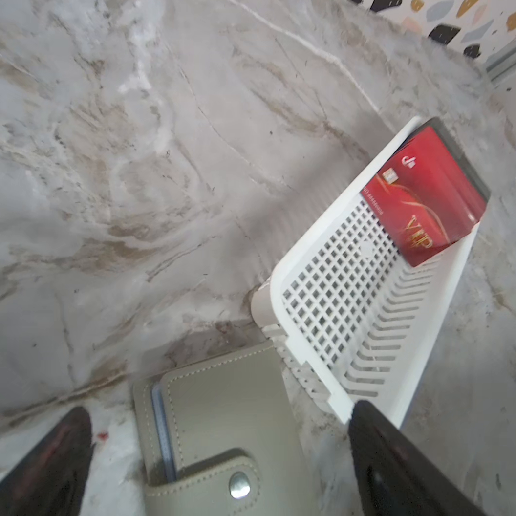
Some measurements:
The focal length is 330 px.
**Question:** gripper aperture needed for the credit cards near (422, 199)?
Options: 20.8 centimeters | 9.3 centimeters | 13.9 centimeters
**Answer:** 9.3 centimeters

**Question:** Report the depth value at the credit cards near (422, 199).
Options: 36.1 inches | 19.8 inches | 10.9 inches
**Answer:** 10.9 inches

